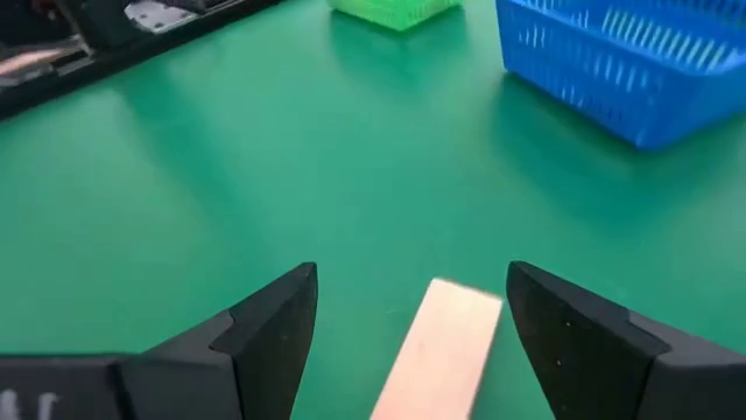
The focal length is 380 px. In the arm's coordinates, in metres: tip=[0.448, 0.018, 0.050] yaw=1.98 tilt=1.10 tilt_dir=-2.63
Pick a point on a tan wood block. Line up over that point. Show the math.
Tan wood block: at (437, 348)
Where the gripper would land: (424, 338)
Error right in the picture ≈ 0.005 m
Error up in the picture ≈ -0.004 m
Picture right, in the arm's axes = (cos(yaw), sin(yaw)) = (cos(1.98), sin(1.98)) = (-0.398, 0.917)
Picture up, in the arm's axes = (-sin(yaw), cos(yaw)) = (-0.917, -0.398)
Move = error right × picture right + error up × picture up = 0.005 × (-0.398, 0.917) + (-0.004) × (-0.917, -0.398) = (0.002, 0.006) m
Target = tip + move = (0.448, 0.018) + (0.002, 0.006) = (0.450, 0.024) m
Distance to move = √(0.002² + 0.006²) = 0.006 m
Lined up before moving (within 0.02 m)? 0.006 < 0.02, so yes
